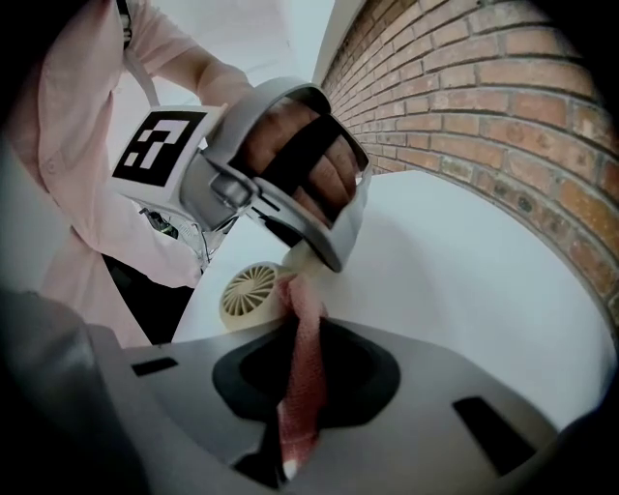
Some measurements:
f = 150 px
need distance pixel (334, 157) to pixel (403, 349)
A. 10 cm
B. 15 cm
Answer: B
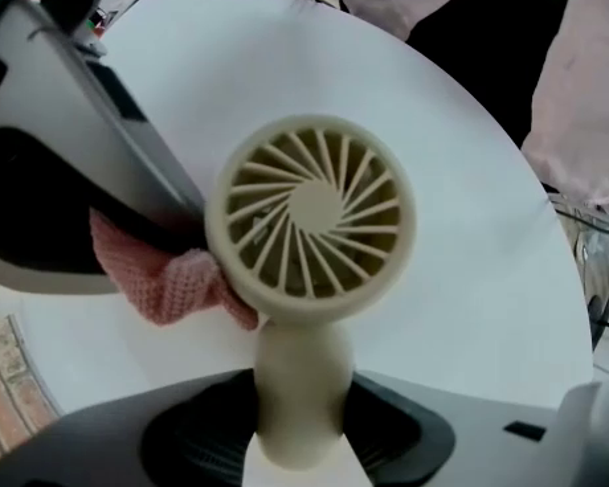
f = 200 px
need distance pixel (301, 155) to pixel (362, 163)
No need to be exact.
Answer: 2 cm.
